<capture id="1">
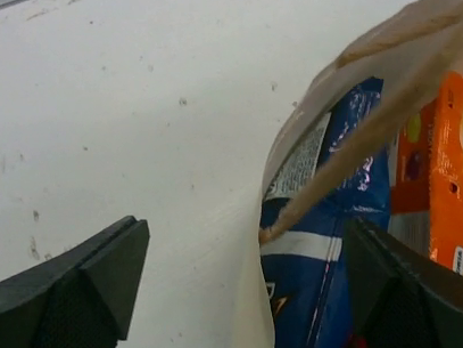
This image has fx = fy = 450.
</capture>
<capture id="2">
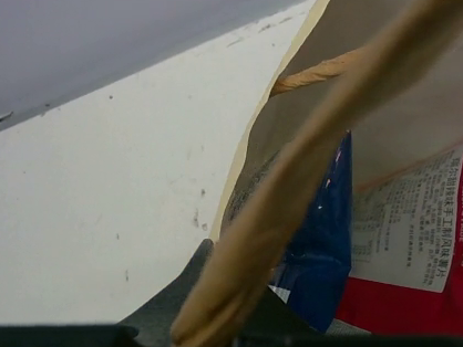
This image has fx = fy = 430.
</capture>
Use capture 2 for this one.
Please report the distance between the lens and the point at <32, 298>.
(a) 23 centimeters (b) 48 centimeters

b

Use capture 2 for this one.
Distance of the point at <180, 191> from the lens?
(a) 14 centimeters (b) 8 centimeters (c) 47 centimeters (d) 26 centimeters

c

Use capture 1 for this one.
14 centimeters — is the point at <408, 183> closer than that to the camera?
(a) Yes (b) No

b

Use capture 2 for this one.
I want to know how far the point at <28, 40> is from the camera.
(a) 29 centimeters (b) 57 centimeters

b

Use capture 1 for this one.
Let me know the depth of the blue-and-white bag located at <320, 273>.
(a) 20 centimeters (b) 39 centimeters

a

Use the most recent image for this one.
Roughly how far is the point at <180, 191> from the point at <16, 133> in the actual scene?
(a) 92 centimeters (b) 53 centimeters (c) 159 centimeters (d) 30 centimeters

d

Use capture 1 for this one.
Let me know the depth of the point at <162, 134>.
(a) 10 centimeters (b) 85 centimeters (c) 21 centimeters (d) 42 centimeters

d

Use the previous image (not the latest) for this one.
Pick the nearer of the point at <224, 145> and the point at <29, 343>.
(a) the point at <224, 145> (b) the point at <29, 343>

b

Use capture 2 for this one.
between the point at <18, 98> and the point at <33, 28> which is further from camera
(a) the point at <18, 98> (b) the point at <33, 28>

a

